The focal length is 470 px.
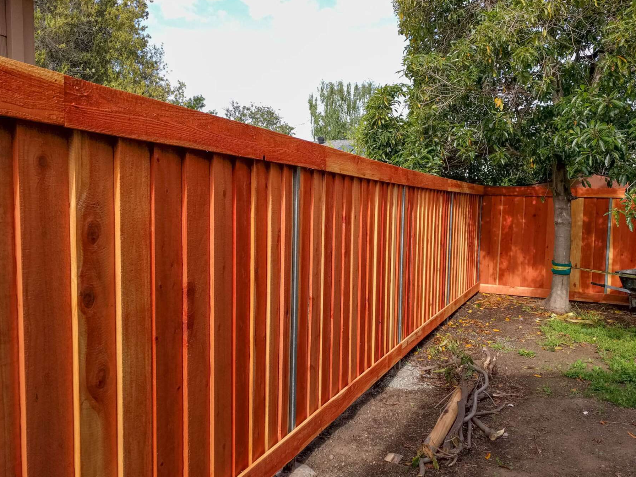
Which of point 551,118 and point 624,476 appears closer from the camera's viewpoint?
point 624,476

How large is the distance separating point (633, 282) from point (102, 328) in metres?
6.61

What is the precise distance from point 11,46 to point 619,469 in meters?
4.34

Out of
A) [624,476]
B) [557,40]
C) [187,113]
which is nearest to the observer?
[187,113]

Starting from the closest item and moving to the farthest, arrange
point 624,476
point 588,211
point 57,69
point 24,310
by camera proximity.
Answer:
point 24,310
point 624,476
point 588,211
point 57,69

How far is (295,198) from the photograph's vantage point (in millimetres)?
2356

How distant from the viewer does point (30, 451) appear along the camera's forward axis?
3.69 feet

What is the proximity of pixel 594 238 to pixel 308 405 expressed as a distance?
253 inches

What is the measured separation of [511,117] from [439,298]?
8.15 feet

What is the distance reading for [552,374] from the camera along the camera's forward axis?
13.6 ft

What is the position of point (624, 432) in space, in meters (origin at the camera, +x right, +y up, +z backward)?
(1.98, -1.25, -3.06)

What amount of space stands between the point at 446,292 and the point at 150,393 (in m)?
4.84

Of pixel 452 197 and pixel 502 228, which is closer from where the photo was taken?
pixel 452 197

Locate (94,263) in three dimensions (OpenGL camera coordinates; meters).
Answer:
(-0.60, -0.07, -1.28)

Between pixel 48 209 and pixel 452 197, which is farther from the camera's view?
pixel 452 197

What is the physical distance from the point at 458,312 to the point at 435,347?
75.0 inches

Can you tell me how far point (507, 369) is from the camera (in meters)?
4.23

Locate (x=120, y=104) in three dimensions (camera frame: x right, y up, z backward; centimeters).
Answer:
(-55, 37, -132)

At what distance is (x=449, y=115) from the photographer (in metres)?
6.59

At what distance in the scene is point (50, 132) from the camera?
1.16 meters

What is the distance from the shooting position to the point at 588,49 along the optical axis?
19.6 feet

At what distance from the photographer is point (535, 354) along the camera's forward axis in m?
4.66

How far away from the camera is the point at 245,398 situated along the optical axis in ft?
6.59
